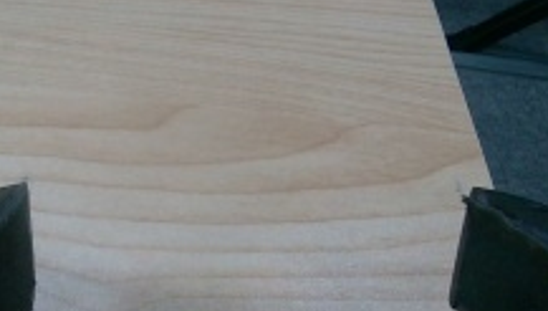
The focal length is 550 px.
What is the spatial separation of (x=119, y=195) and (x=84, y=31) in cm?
7.9

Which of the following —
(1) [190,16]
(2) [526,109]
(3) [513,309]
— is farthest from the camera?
(2) [526,109]

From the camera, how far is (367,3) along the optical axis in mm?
233

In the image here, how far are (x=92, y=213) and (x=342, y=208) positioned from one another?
0.224 feet

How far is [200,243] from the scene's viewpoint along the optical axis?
0.458 feet

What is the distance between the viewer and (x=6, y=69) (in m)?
0.174

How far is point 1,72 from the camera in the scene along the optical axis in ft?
0.567

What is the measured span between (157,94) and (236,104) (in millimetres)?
26

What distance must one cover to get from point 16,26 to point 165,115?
7.1cm

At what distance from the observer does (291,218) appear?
0.150m

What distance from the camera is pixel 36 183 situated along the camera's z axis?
5.65 inches

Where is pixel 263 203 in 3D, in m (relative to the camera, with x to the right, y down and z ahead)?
(-0.003, 0.013, 0.152)

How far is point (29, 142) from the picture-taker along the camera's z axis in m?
0.153

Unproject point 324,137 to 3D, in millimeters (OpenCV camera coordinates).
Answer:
(15, -5, 174)

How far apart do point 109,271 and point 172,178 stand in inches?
1.35

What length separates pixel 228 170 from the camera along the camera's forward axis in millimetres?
158

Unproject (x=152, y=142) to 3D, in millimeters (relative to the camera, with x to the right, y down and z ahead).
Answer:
(-36, -4, 161)

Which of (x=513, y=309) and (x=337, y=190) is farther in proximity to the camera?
(x=337, y=190)

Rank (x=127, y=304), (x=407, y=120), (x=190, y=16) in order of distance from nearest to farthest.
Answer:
(x=127, y=304) → (x=407, y=120) → (x=190, y=16)

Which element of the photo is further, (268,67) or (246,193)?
(268,67)

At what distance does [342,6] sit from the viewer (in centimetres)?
23.0

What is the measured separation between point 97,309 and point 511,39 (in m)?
1.485
